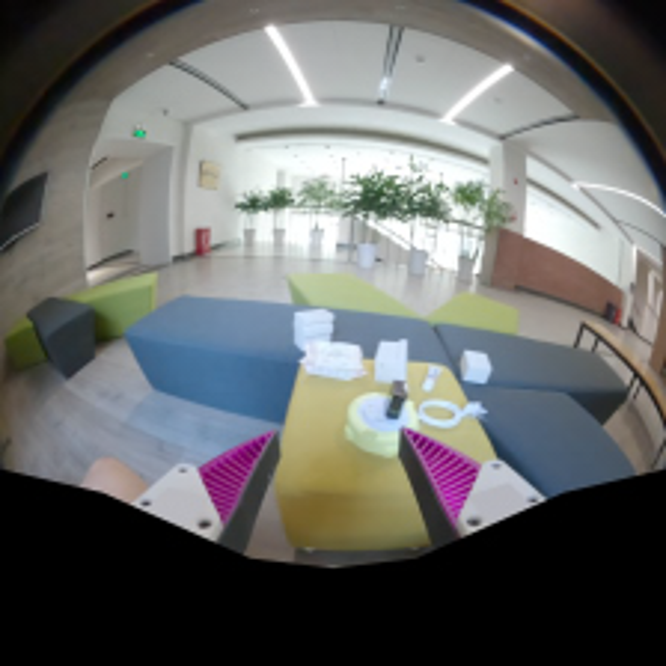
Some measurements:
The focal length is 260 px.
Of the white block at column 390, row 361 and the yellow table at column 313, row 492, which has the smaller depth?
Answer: The closer one is the yellow table.
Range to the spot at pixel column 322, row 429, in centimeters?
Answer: It's 47 centimeters away.
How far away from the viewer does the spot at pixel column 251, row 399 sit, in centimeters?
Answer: Looks like 92 centimeters.
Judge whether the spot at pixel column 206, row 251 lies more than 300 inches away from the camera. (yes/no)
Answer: no
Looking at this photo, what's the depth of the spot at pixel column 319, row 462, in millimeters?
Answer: The camera is 400 millimeters from the spot at pixel column 319, row 462.
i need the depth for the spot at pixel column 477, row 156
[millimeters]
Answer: It's roughly 4580 millimeters from the lens.
